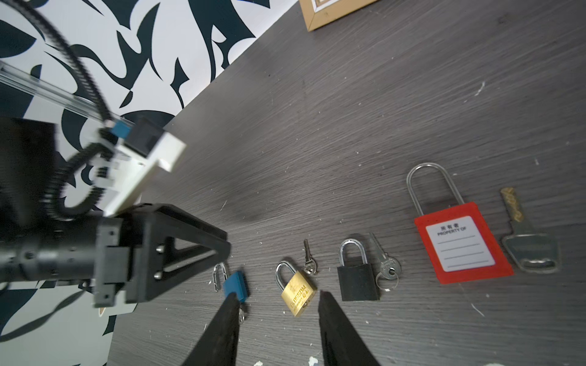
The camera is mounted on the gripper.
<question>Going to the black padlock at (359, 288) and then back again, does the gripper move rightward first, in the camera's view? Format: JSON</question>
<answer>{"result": "yes"}</answer>
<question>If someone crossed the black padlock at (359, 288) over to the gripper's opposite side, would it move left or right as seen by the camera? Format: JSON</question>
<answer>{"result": "left"}</answer>
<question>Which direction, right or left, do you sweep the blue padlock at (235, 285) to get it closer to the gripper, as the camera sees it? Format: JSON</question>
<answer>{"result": "right"}</answer>
